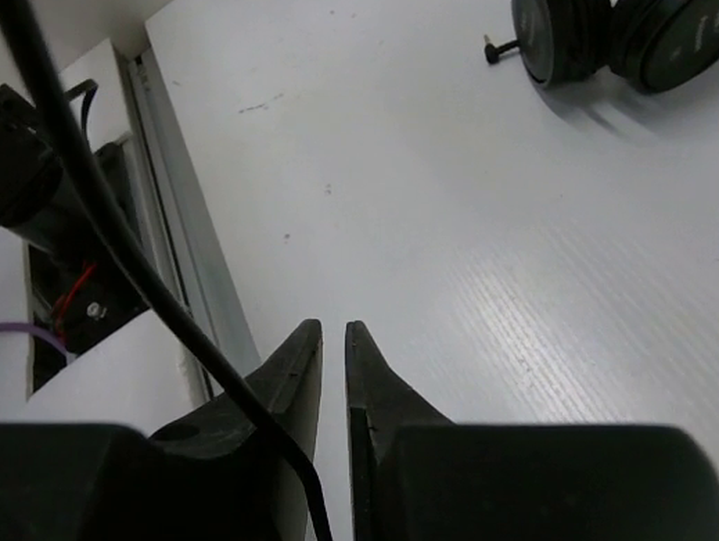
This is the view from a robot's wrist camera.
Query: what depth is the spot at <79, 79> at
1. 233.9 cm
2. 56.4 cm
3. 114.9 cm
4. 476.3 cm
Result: 2
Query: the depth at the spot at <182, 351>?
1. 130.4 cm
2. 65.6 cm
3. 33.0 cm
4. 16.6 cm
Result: 3
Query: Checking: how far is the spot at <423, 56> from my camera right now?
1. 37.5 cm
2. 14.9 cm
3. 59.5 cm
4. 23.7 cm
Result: 1
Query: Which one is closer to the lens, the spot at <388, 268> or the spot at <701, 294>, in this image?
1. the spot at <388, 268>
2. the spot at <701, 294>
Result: 2
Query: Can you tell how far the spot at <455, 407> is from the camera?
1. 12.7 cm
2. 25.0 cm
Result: 2
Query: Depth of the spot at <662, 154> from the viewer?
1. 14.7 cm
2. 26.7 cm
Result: 2
